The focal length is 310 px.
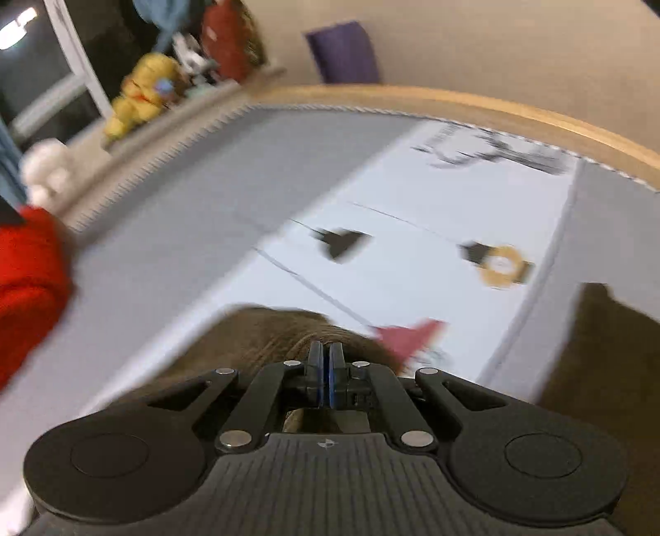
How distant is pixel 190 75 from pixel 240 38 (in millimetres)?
291

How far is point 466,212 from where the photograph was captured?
1.182 ft

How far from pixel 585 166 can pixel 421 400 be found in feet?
1.74

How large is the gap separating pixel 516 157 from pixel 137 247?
73.2cm

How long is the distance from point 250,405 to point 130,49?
2072mm

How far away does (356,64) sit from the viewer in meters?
0.90

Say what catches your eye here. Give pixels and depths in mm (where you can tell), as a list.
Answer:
- toys (140, 95): 887 mm
- sheet prints (342, 243): 379 mm
- red blanket (29, 284)
- dark window (16, 29)

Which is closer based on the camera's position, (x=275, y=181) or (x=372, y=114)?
(x=275, y=181)

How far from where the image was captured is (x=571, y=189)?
1.096 feet

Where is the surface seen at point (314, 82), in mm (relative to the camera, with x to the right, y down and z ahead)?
(-74, -744, 1009)

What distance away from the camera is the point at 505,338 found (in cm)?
24.1

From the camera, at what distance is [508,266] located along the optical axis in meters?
0.29

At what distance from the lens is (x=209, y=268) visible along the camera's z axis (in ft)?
1.38

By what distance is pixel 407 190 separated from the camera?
419mm

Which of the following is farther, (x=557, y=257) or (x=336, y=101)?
(x=336, y=101)

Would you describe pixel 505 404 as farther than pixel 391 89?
No

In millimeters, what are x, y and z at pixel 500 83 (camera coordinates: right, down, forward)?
(509, -592, 702)

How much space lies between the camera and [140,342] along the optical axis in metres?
0.36
